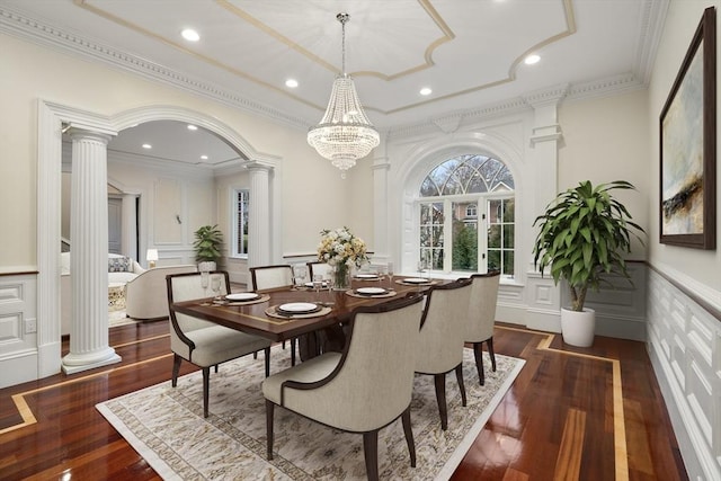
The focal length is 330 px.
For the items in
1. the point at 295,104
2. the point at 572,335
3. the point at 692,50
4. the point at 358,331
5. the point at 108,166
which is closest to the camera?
the point at 358,331

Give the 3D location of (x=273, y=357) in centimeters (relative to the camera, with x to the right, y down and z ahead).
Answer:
(-88, 118, 336)

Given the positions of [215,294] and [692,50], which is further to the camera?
[215,294]

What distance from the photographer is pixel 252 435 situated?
79.0 inches

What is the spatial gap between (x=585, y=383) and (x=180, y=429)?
119 inches

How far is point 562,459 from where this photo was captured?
180 centimetres

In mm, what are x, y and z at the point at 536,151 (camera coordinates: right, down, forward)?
(2256, -1139, 4258)

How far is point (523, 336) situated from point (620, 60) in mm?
3128

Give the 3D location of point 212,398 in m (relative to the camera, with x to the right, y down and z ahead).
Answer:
(-1.11, 1.18, 2.49)

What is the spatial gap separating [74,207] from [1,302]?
913mm

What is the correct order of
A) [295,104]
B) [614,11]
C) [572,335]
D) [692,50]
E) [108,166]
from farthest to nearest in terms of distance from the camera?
1. [108,166]
2. [295,104]
3. [572,335]
4. [614,11]
5. [692,50]

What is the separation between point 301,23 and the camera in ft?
9.25

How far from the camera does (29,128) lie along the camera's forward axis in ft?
9.04

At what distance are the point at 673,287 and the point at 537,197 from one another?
2.24 m

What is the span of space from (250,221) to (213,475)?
140 inches

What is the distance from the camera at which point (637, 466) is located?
1.75 m

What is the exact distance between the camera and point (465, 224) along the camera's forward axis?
17.1 ft

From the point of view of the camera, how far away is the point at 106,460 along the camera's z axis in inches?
70.2

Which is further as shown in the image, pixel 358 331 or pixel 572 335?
pixel 572 335

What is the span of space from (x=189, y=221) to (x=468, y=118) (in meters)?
6.91

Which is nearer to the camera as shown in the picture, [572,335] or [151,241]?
[572,335]

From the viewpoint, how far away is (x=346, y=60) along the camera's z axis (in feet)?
11.3

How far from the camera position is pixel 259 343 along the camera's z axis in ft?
8.27
